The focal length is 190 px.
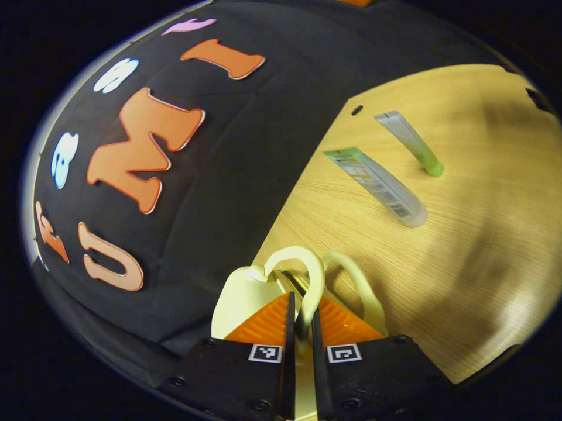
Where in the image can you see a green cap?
(434, 168)

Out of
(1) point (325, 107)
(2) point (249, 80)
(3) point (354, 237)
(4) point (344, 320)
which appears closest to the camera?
(4) point (344, 320)

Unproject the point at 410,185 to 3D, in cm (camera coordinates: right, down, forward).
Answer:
(21.7, -5.1, 25.8)

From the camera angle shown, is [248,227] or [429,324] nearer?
[429,324]

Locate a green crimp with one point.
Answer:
[377,186]

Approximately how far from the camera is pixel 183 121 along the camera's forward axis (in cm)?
46.3

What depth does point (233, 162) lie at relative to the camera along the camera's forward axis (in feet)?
1.91

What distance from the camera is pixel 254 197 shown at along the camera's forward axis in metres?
0.64

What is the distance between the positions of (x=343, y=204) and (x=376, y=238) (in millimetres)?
149

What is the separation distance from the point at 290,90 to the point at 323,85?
6.09 inches

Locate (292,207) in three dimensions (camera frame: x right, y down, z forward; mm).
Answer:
(38, -10, 628)

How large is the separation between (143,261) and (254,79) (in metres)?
0.84

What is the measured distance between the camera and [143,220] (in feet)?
1.70

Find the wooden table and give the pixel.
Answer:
(471, 257)

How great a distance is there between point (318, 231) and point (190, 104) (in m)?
0.58

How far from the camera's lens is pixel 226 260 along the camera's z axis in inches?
26.75

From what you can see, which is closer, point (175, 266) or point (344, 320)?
point (344, 320)

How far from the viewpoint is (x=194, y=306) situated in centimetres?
69.0

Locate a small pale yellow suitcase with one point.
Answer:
[243,295]

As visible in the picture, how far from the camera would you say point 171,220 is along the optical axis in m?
0.56

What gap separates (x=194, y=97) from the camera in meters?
0.45
